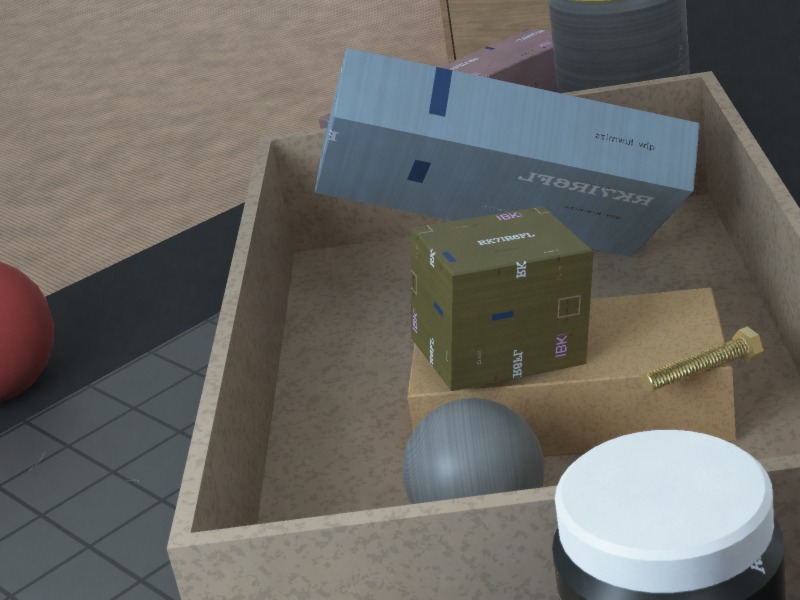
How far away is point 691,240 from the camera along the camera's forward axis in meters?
0.765

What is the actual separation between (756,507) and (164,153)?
8.132 feet

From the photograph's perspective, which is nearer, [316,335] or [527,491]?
[527,491]

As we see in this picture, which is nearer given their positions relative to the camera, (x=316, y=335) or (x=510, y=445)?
(x=510, y=445)

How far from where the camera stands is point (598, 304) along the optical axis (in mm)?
640

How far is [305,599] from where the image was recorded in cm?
47.7

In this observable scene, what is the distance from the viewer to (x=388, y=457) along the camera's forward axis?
0.624m

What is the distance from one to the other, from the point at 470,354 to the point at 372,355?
0.142m

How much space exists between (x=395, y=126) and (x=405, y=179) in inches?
2.19

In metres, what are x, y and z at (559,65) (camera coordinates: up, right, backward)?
(0.150, 0.102, -0.892)

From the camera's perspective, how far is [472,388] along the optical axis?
59.3cm

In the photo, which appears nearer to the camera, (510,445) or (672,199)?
(510,445)

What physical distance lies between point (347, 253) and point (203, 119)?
2.162 m

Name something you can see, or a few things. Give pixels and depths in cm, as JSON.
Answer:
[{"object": "box", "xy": [500, 296], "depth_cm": 56.4}, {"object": "bolt", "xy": [706, 360], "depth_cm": 57.2}]

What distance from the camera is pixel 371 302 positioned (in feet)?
2.487

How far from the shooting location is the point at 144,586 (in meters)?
0.573

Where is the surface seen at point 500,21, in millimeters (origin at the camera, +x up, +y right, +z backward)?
(469, 169, -2345)

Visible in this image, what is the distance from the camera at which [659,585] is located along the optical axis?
1.240 feet
